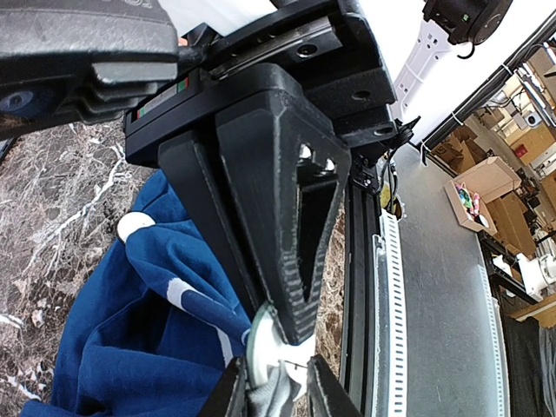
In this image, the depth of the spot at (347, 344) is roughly 34.3 centimetres.
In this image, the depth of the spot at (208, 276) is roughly 26.0 centimetres.
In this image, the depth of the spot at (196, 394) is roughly 12.8 centimetres.
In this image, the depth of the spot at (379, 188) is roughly 53.5 centimetres.
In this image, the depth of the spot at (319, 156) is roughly 9.5 centimetres.
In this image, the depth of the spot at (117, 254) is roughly 26.3 centimetres.
